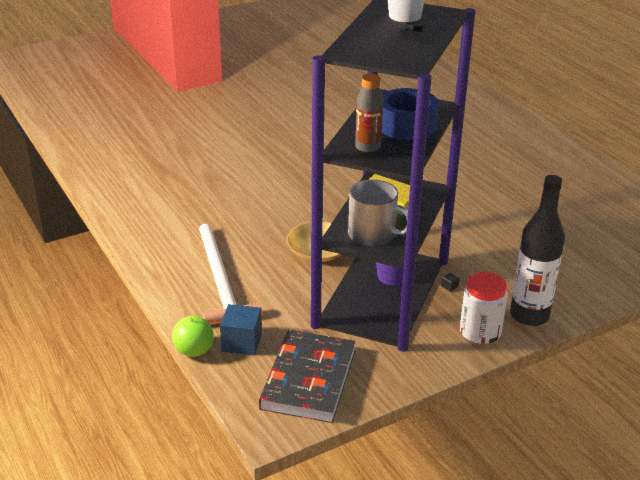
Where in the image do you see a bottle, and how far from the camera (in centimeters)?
(369, 114), 156.6 centimeters

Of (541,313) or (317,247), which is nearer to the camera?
(317,247)

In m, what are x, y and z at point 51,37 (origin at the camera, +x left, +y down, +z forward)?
(1.349, -1.018, 4.794)

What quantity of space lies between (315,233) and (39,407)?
1.365m

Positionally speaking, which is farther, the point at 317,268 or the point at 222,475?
the point at 222,475

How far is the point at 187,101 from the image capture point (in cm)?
255.2

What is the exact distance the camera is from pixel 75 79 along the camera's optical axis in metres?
2.655

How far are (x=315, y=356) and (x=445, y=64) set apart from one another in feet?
4.404

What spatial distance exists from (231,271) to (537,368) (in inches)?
49.60

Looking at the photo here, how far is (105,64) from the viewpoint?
273.7cm

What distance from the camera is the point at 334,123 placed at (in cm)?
246.0

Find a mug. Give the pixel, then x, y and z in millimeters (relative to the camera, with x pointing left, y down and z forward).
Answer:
[374, 217], at (-95, -39, 1655)

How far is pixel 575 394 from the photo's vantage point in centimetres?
274.4

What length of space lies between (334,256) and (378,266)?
100 mm

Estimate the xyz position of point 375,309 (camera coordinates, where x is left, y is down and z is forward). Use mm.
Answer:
(-106, 133, 1828)

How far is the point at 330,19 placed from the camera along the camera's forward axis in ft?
9.949

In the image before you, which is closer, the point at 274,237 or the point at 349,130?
the point at 349,130

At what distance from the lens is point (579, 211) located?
6.994ft

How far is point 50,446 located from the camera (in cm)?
255.8
